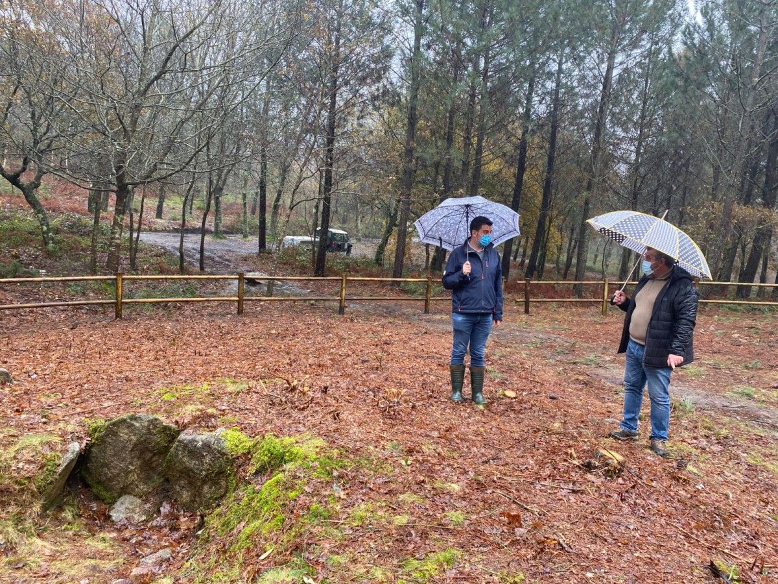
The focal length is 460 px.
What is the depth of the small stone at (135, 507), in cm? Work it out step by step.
Opposite edges: (109, 510), (155, 510)
Actual size ≈ 37.7 cm
Size in pixels = 155 − 109 = 46 px
Distance from the camera = focal length × actual size ÷ size in pixels = 460 × 37.7 ÷ 46 = 377.0 cm
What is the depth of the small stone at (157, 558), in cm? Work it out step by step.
Opposite edges: (139, 565), (171, 550)
Actual size ≈ 23.7 cm
Size in pixels = √((171 − 139)² + (565 − 550)²) = 35 px
Distance from the camera = focal length × actual size ÷ size in pixels = 460 × 23.7 ÷ 35 = 311.5 cm
